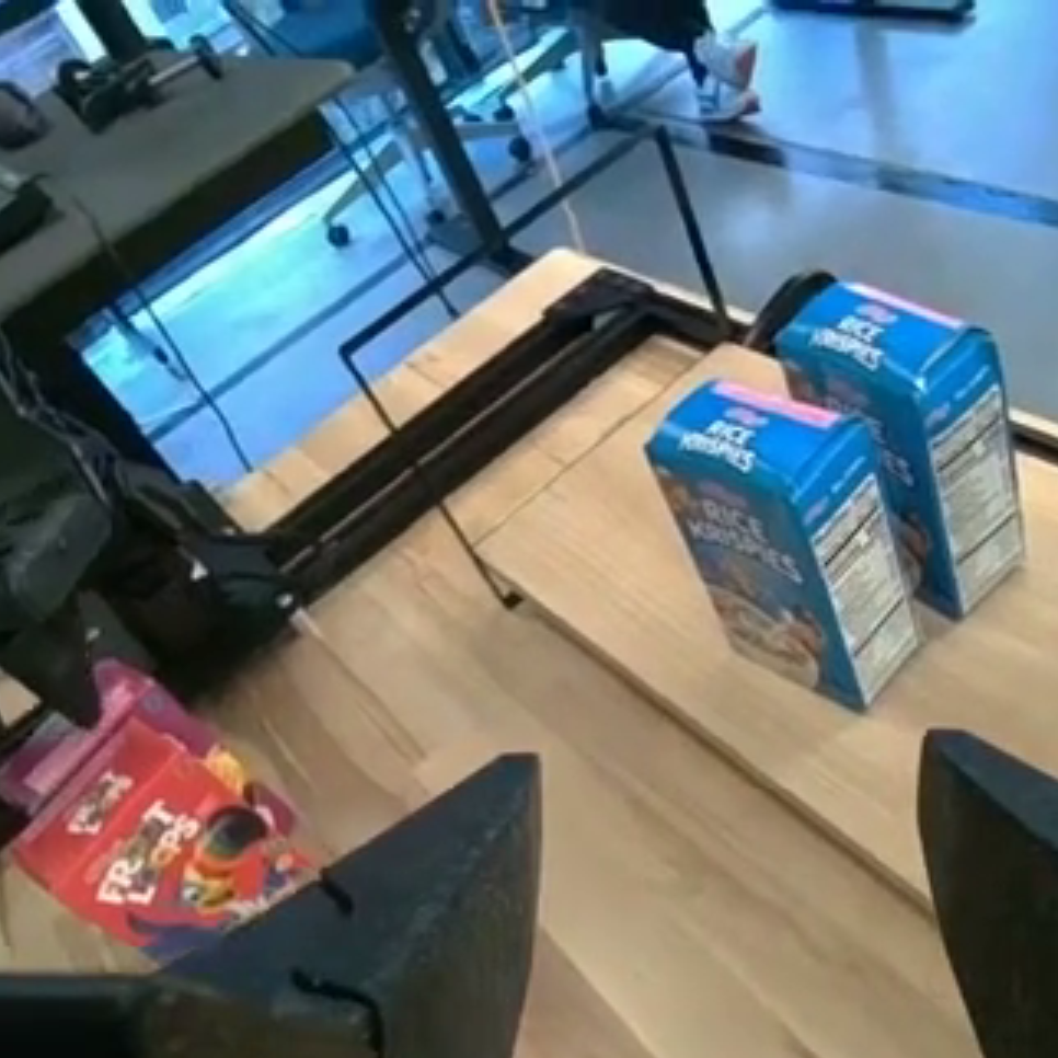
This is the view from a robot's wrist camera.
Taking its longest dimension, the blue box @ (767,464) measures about 13.5 cm.
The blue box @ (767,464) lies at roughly 35.2 cm from the camera.
